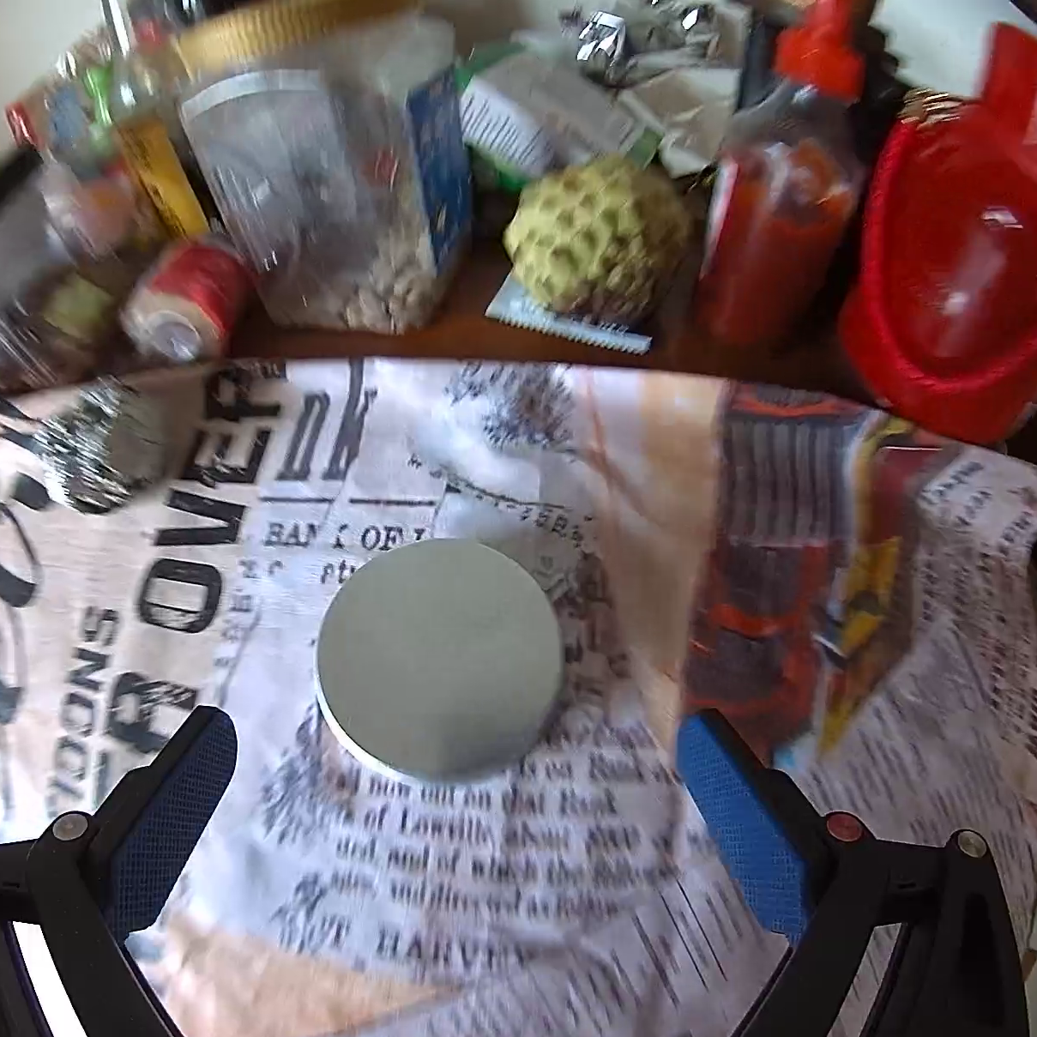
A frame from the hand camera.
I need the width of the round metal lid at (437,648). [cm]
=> 6.5 centimeters.
